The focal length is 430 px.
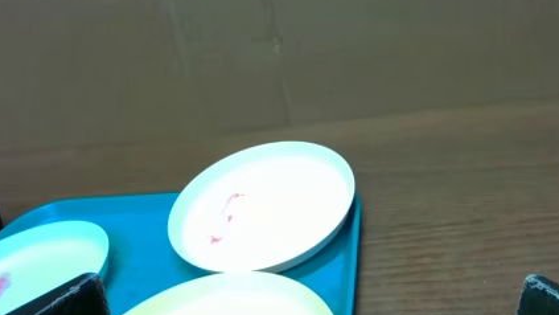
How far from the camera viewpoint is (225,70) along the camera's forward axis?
0.63 m

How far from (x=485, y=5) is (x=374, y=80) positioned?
16.6cm

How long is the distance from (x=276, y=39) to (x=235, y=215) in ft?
0.89

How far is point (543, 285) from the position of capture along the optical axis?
83mm

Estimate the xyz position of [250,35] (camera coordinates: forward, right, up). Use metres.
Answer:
(0.598, -0.039, 0.171)

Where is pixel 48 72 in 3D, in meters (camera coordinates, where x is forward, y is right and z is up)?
(0.702, -0.366, 0.136)

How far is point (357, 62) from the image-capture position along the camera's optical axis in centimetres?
57.9

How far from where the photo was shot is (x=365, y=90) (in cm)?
59.4

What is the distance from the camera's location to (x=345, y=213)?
383mm

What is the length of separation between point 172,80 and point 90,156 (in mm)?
190

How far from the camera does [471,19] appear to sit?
51.5cm

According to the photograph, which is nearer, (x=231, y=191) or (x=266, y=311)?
(x=266, y=311)

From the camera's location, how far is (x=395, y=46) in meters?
0.56

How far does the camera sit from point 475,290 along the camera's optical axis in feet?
1.01

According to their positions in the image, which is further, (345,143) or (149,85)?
(149,85)

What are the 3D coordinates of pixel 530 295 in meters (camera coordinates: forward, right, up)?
(0.088, 0.053, -0.029)

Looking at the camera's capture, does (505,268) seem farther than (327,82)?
No

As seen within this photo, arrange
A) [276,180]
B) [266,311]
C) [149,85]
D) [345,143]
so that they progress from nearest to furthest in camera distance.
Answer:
[266,311], [276,180], [345,143], [149,85]

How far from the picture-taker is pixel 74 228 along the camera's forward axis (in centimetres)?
47.5

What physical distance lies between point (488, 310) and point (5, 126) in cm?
80.4

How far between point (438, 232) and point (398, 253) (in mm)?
44

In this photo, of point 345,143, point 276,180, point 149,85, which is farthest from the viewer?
point 149,85

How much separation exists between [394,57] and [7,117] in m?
0.66
